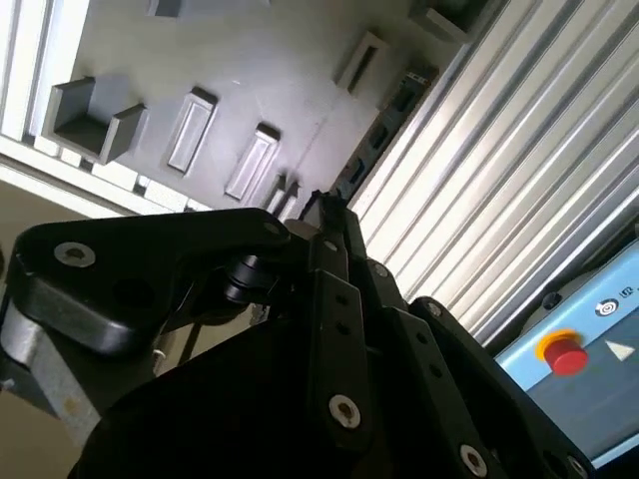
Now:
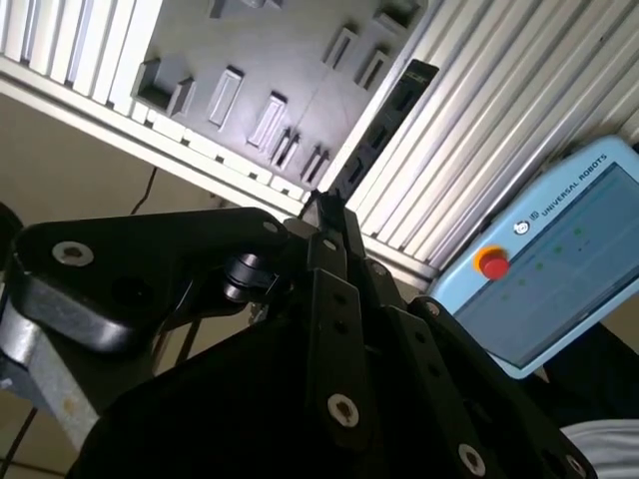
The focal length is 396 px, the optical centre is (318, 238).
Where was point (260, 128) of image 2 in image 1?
[242, 174]
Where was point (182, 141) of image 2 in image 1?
[135, 188]
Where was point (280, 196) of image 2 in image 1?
hidden
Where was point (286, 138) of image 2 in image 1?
[280, 189]
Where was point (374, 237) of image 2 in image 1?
hidden
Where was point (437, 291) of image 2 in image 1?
hidden
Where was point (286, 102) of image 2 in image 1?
[279, 138]
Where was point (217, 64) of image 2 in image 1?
[178, 85]
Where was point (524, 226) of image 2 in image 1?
[611, 305]
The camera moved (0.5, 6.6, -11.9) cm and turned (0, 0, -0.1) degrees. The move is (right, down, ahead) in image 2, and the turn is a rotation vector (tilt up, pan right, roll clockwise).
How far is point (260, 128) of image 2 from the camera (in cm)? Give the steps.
Match in image 1: (242, 174)
Lens distortion: small
With the camera's turn undone = (242, 174) rotated by (0, 0, 0.1) degrees = (242, 174)
Parallax in y = 174 - 128 = 46 px
Pixels from centre = 174 - 238 = -64 px
Depth = (focal length * move down - pixels from centre * move ahead) / parallax = (396 * 6.6 - (-64) * (-11.9)) / 46 = (2613.6 - 761.6) / 46 = 1852 / 46 = 40.3 cm
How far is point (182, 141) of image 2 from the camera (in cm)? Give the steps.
Match in image 1: (135, 188)
Lens distortion: small
With the camera's turn undone = (135, 188) rotated by (0, 0, 0.1) degrees = (135, 188)
Parallax in x = 135 - 182 = -47 px
Pixels from centre = 135 - 318 = -183 px
Depth = (focal length * move right - pixels from centre * move ahead) / parallax = (396 * 0.5 - (-183) * (-11.9)) / (-47) = (198 - 2177.7) / (-47) = -1979.7 / (-47) = 42.1 cm
